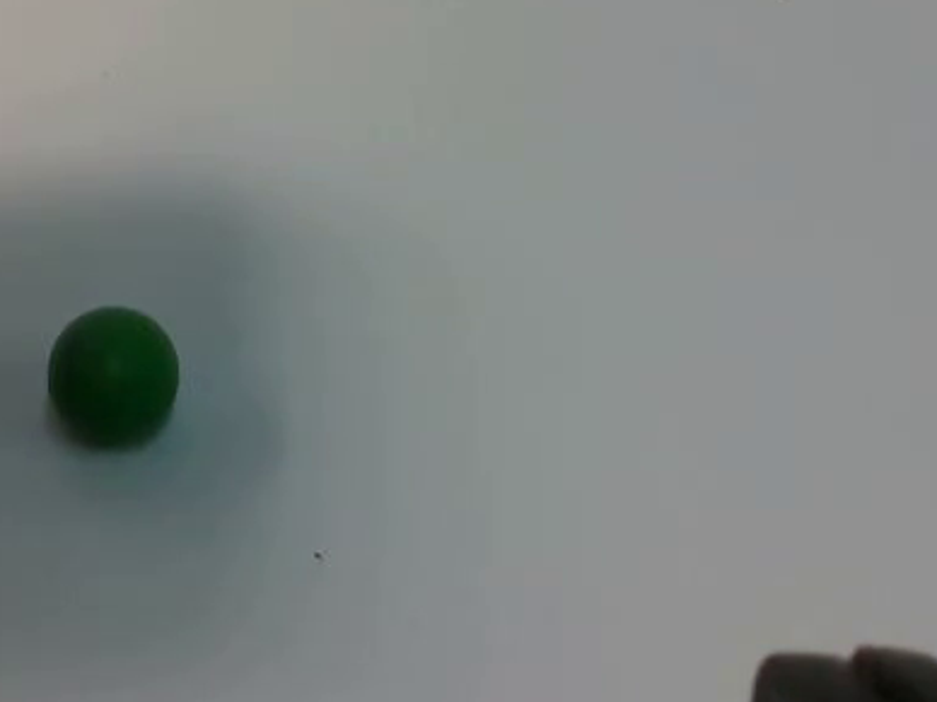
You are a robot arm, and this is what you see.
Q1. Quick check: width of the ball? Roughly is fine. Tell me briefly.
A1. In reality, the ball is 0.04 meters wide.

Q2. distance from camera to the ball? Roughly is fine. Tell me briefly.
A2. The ball is at a depth of 0.47 meters.

